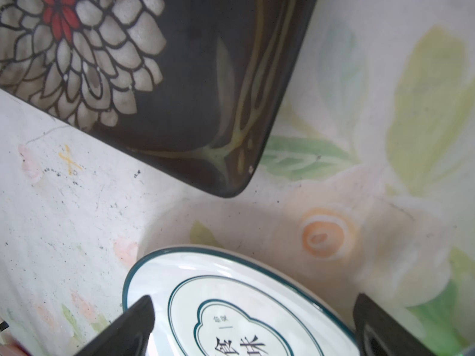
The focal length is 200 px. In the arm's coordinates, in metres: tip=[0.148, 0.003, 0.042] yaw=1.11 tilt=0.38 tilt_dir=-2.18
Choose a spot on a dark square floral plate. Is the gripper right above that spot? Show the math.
Dark square floral plate: at (167, 77)
Where the gripper would land: (271, 256)
Gap right in the picture ≈ -0.049 m
Gap up in the picture ≈ 0.092 m
Picture right, in the arm's axes = (cos(yaw), sin(yaw)) = (cos(1.11), sin(1.11)) = (0.445, 0.896)
Picture up, in the arm's axes = (-sin(yaw), cos(yaw)) = (-0.896, 0.445)
Move = gap right · picture right + gap up · picture up = -0.049 · (0.445, 0.896) + 0.092 · (-0.896, 0.445) = (-0.104, -0.003) m
New position = tip + move = (0.148, 0.003) + (-0.104, -0.003) = (0.044, 0.000) m
Length of the move = √((-0.104)² + (-0.003)²) = 0.104 m
Lined up (within 0.02 m)? 0.104 ≥ 0.02, so no
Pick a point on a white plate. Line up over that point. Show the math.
White plate: at (233, 311)
Where the gripper would land: (271, 256)
Gap right in the picture ≈ -0.021 m
Gap up in the picture ≈ -0.041 m
Picture right, in the arm's axes = (cos(yaw), sin(yaw)) = (cos(1.11), sin(1.11)) = (0.445, 0.896)
Picture up, in the arm's axes = (-sin(yaw), cos(yaw)) = (-0.896, 0.445)
Move = gap right · picture right + gap up · picture up = -0.021 · (0.445, 0.896) + (-0.041) · (-0.896, 0.445) = (0.027, -0.037) m
New position = tip + move = (0.148, 0.003) + (0.027, -0.037) = (0.175, -0.034) m
Length of the move = √(0.027² + (-0.037)²) = 0.046 m
Lined up before the move (within 0.02 m)? 0.046 ≥ 0.02, so no
